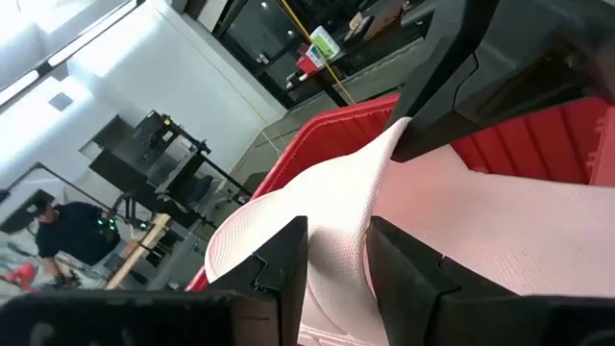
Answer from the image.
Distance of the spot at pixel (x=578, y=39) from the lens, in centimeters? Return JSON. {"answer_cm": 9}
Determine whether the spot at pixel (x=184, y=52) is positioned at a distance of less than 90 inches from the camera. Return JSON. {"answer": false}
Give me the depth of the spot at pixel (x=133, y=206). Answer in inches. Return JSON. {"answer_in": 126}
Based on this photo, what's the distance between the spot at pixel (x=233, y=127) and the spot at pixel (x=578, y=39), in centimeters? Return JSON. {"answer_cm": 485}
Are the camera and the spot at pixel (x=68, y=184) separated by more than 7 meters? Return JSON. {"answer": false}
